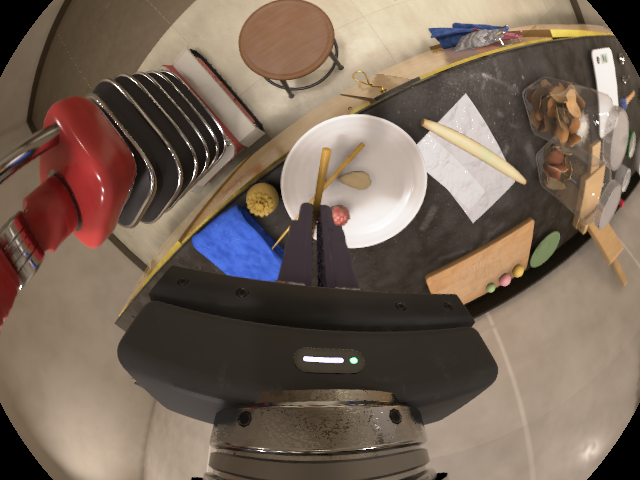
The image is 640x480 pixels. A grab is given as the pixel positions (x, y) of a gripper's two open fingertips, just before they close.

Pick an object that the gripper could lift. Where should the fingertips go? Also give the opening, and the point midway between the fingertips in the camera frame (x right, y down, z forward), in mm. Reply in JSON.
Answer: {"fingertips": [[250, 171], [273, 217]], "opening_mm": 82, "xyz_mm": [-83, -64, 300]}

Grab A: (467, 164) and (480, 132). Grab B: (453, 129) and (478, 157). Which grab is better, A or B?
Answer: A

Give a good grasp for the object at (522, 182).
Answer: [[477, 165], [488, 141]]

